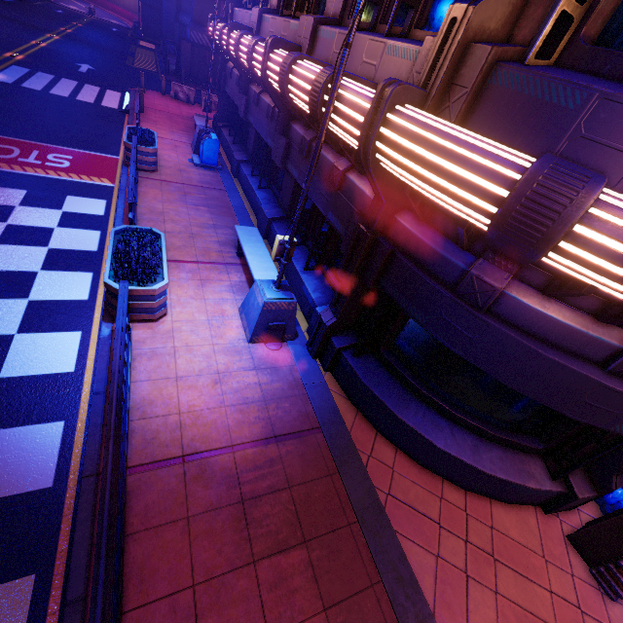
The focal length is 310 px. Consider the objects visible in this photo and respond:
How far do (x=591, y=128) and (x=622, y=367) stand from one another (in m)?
2.80

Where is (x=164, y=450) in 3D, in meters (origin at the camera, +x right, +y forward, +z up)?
(-2.11, 4.48, -2.00)

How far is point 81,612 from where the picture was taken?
3.12 meters

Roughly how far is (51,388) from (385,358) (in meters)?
5.57

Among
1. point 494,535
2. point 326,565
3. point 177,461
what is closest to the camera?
point 326,565

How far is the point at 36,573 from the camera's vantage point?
3359mm

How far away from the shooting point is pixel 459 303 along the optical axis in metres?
4.12

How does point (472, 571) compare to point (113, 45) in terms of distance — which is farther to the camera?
point (113, 45)

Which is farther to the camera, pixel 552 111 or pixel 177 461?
pixel 177 461

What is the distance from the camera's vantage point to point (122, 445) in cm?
428

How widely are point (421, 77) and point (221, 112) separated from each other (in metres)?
15.5

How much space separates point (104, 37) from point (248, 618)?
159 ft

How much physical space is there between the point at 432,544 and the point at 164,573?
12.0 ft

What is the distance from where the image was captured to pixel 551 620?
14.2 ft

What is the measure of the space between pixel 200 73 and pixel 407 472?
109 feet

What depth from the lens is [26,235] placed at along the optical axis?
720cm

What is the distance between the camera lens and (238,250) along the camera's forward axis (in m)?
8.73

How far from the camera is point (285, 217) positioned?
9758 millimetres

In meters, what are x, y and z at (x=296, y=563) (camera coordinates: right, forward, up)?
(-0.19, 3.96, -3.19)

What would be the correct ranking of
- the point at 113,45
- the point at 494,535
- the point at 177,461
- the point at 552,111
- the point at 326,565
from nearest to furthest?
the point at 552,111
the point at 326,565
the point at 177,461
the point at 494,535
the point at 113,45

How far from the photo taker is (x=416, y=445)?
5.40 m

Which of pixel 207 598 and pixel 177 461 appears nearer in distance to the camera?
pixel 207 598

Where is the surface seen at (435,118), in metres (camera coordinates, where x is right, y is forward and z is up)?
(1.37, 3.44, 2.13)
